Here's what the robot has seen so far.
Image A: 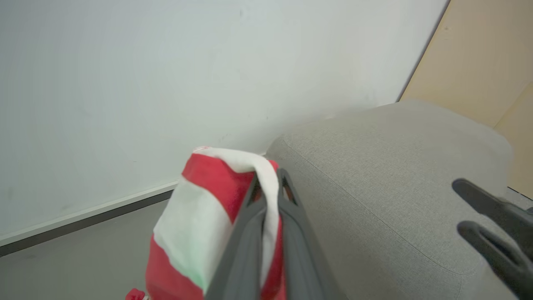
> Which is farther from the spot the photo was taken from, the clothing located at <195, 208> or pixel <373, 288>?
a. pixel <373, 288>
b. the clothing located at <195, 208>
a
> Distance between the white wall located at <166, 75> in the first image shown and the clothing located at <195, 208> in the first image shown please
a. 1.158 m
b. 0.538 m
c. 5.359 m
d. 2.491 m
b
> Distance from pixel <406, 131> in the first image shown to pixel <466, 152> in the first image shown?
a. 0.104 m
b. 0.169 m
b
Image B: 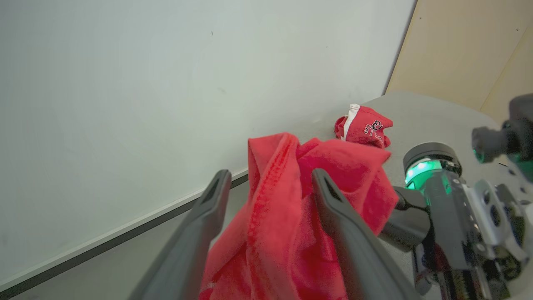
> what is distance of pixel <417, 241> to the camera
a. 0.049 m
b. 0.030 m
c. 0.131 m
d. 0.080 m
c
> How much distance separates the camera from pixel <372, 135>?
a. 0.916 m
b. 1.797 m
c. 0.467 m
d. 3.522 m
c
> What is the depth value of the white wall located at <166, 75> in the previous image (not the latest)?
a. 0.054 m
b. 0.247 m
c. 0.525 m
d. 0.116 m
c
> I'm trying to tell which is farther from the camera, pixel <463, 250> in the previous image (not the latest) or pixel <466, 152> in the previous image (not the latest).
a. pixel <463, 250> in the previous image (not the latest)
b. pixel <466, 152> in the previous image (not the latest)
b
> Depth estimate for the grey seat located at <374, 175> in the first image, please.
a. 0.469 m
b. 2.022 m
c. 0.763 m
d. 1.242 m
a
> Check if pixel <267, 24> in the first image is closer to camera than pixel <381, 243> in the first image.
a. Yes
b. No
b
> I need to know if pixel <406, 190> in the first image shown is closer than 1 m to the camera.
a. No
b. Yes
b
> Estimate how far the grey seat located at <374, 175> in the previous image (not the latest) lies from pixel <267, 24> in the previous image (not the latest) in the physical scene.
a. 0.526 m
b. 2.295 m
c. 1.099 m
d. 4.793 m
a
